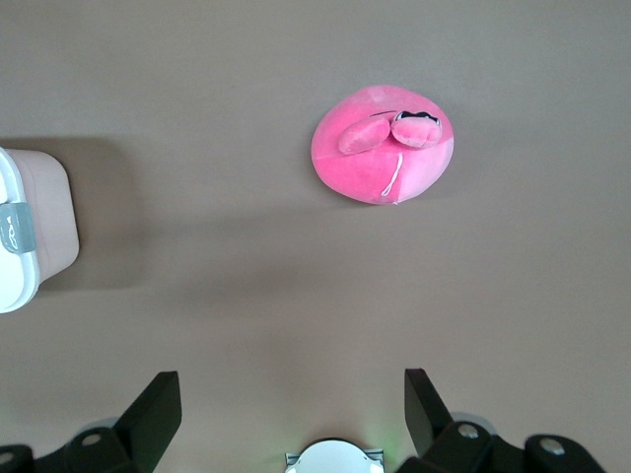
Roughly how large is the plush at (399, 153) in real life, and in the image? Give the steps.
Actual size ≈ 17.0 cm
Opposite edges: (325, 116), (441, 174)
Size in the image = sqrt((441 - 325)^2 + (174 - 116)^2) = 130 px
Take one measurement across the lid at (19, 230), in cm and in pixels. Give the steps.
Actual size ≈ 18.0 cm
Opposite edges: (19, 176), (19, 307)
Size in the image = 307 - 176 = 131 px
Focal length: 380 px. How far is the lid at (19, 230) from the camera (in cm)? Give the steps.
Depth = focal length * actual size / size in the image = 380 * 18.0 / 131 = 52.2 cm
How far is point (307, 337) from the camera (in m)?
0.67
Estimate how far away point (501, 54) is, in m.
0.55
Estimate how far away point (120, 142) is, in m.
0.60
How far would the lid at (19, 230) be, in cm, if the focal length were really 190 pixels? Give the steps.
Depth = focal length * actual size / size in the image = 190 * 18.0 / 131 = 26.1 cm
